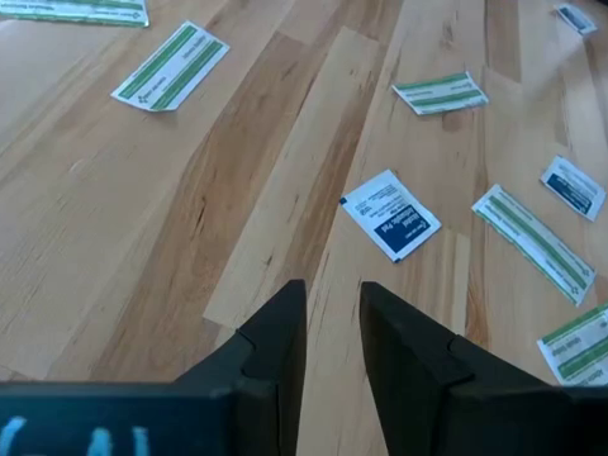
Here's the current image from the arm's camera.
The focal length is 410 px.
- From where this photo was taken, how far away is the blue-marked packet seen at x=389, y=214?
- 25 centimeters
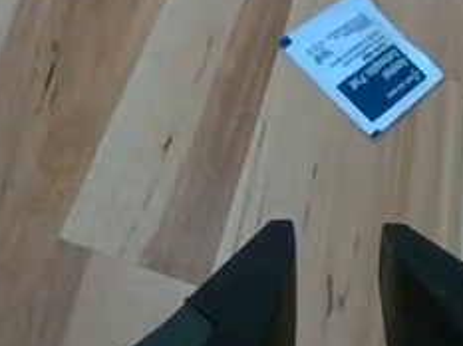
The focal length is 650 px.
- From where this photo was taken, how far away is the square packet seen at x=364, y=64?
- 25 centimeters
